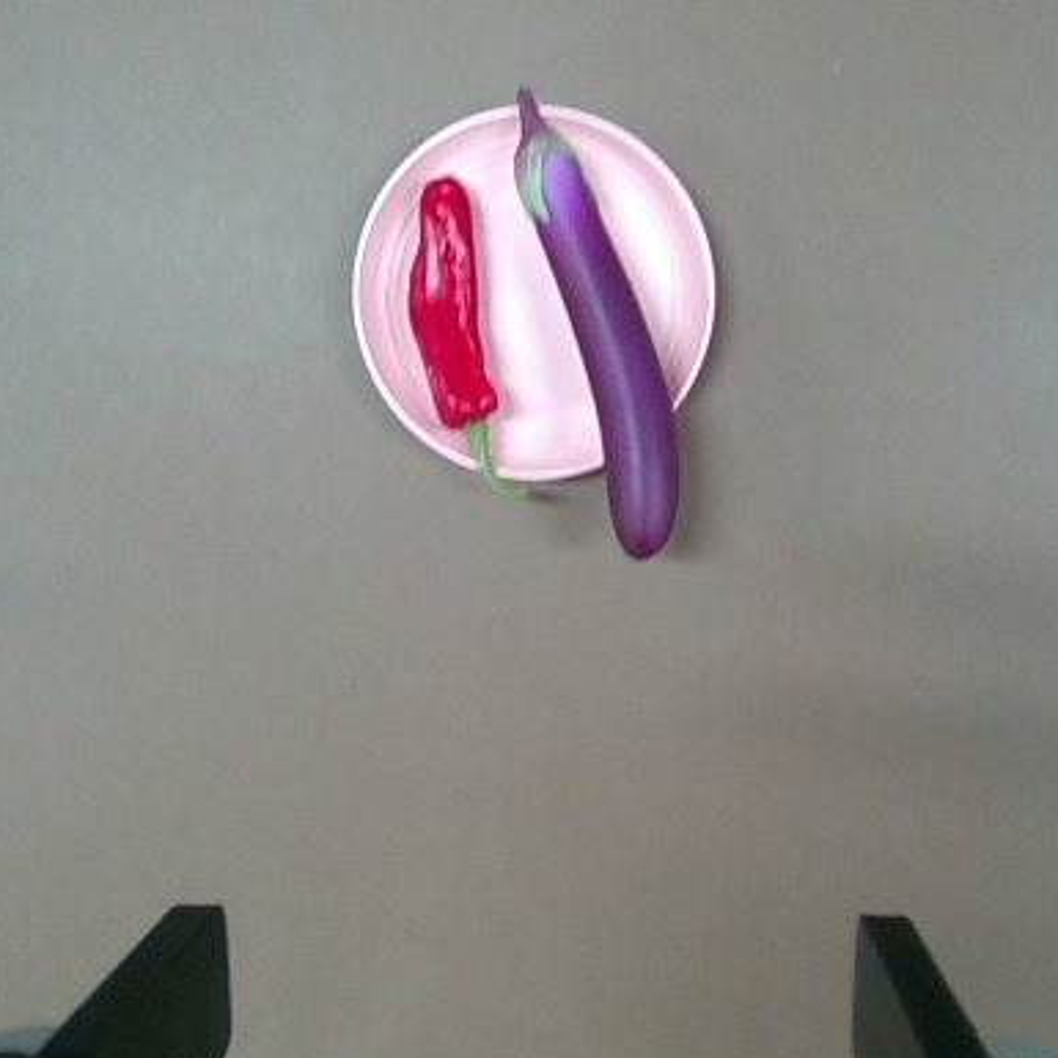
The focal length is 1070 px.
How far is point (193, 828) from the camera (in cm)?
66.5
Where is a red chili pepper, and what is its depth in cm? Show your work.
Location: (446, 267)
Opposite edges: (426, 185), (478, 466)
Apparent size = √((478 − 426)² + (466 − 185)²) = 286 px
Real size ≈ 15.3 cm
Depth = focal length × real size ÷ apparent size = 1070 × 15.3 ÷ 286 = 57.2 cm
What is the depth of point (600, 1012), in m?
0.677
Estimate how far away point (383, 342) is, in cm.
59.2
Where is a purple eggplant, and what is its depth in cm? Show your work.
Location: (622, 369)
Opposite edges: (546, 122), (664, 540)
Apparent size = √((664 − 546)² + (540 − 122)²) = 434 px
Real size ≈ 22.5 cm
Depth = focal length × real size ÷ apparent size = 1070 × 22.5 ÷ 434 = 55.5 cm
